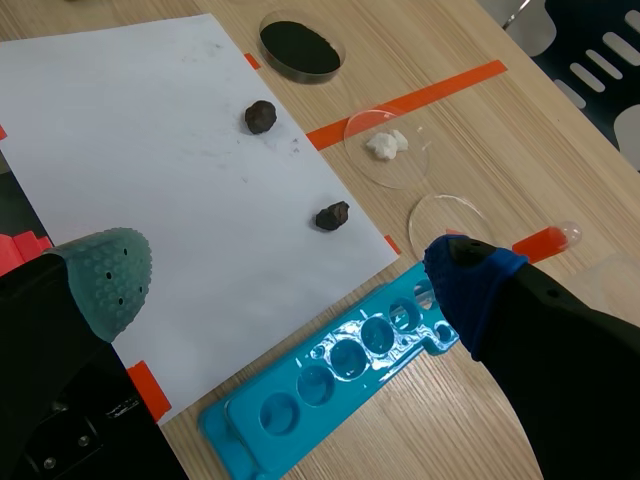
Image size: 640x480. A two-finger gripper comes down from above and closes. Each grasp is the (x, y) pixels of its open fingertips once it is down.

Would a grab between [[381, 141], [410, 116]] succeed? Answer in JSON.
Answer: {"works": false, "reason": "finger_hits_object"}

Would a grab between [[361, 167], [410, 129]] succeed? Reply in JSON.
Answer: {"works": true}

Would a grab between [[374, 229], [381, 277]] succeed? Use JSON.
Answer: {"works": false, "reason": "misses"}

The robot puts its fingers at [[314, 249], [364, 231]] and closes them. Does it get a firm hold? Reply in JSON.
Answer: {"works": false, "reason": "misses"}

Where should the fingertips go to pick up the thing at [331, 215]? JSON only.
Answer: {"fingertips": [[324, 199], [336, 242]]}

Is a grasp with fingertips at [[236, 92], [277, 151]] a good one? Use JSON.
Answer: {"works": true}

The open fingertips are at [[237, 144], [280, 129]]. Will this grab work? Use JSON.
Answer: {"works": false, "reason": "slips"}

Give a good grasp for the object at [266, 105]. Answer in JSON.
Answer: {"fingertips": [[233, 112], [286, 128]]}

